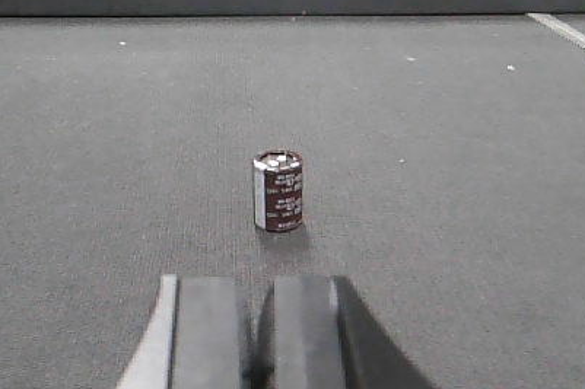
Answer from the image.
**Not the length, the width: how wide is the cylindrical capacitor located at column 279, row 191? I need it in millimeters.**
28 millimeters.

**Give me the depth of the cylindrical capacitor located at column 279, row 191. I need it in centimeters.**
42 centimeters.

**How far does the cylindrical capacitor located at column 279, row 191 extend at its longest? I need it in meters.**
0.05 meters.

